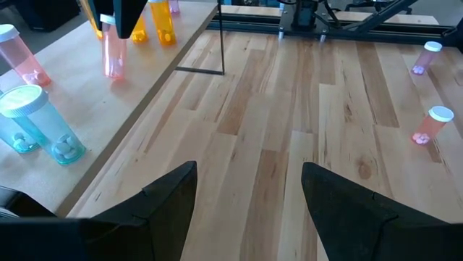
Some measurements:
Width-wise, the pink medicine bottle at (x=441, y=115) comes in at 26mm.
